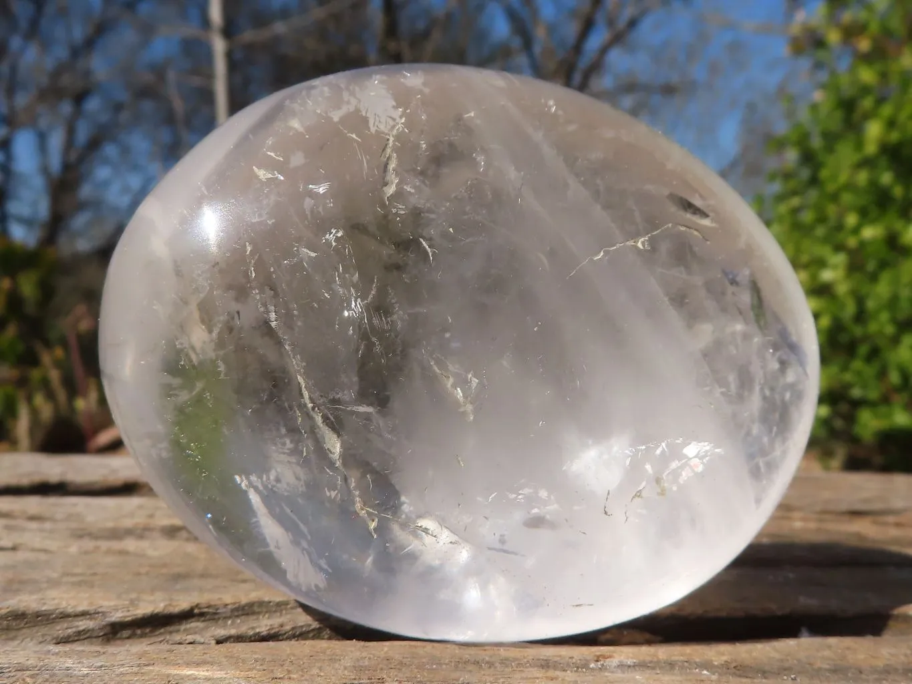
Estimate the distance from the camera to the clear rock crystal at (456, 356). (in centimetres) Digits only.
8.2
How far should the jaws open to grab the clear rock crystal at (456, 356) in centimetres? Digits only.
6.9
